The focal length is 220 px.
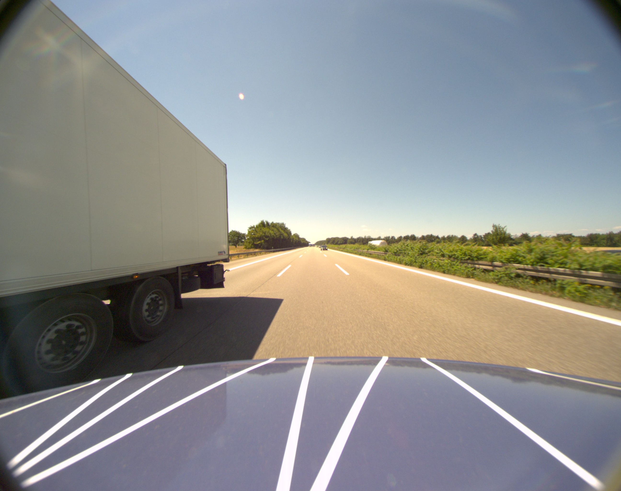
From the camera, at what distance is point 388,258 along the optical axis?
18651 mm

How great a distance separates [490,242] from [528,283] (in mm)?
37011

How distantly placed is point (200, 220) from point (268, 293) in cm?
358

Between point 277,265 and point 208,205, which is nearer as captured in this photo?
point 208,205

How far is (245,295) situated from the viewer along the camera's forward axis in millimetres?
7366

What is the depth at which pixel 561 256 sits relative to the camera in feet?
20.0

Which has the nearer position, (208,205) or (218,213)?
(208,205)

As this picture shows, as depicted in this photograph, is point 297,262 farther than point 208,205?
Yes

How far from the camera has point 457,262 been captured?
10.1 metres

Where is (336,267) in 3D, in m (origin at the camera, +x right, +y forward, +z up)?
(1.76, 15.37, -1.36)

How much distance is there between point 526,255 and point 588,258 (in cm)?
144

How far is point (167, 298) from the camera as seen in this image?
4043mm

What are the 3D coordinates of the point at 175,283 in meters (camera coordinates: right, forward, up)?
(-2.71, 4.34, -0.72)

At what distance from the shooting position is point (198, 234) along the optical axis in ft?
16.4

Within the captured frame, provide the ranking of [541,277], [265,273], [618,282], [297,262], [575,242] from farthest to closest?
[297,262] → [265,273] → [575,242] → [541,277] → [618,282]

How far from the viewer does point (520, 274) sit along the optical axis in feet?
23.4

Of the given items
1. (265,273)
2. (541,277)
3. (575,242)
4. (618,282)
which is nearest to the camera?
(618,282)

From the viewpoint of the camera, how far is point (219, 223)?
6148 millimetres

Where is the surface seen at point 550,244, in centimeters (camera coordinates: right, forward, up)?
(760, 694, 11)

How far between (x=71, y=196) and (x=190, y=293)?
9.71 ft

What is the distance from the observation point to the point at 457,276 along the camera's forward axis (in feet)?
31.7

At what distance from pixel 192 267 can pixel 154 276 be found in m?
1.22

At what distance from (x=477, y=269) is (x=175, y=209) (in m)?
10.8
